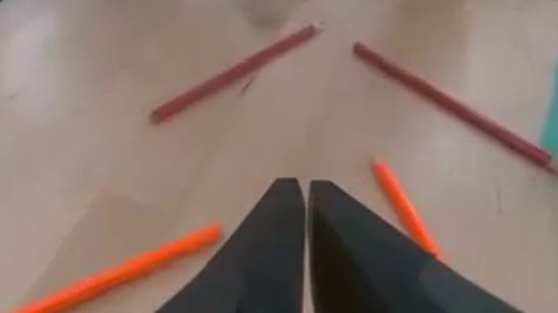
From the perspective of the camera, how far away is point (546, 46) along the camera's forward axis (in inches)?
18.86

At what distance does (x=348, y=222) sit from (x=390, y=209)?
0.24 meters

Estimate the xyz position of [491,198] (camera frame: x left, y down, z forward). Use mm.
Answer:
(-118, 23, 341)

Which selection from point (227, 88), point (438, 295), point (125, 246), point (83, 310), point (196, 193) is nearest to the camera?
point (438, 295)

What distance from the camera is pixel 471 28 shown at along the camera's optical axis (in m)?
0.49

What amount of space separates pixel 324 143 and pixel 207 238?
107 mm

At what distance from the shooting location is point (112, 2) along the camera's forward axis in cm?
49.1

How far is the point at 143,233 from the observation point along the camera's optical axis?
301mm

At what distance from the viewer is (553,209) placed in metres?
0.34

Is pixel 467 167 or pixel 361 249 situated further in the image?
pixel 467 167

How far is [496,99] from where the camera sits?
416 millimetres

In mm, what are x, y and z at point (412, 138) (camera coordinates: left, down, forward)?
(-83, -12, 377)

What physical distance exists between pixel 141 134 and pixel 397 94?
177 millimetres

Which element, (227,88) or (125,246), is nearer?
(125,246)

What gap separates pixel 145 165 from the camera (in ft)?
1.11

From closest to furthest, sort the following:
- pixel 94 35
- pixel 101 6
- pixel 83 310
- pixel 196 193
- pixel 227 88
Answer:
pixel 83 310, pixel 196 193, pixel 227 88, pixel 94 35, pixel 101 6

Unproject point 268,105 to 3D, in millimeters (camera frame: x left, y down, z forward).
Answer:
(8, -34, 394)

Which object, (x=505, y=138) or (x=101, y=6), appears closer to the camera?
(x=505, y=138)

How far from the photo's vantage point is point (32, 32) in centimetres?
44.7

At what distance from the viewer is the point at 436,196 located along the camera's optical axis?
338 mm

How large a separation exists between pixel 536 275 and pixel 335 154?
125mm

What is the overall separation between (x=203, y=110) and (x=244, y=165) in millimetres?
59

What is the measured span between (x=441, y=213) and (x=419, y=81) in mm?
122
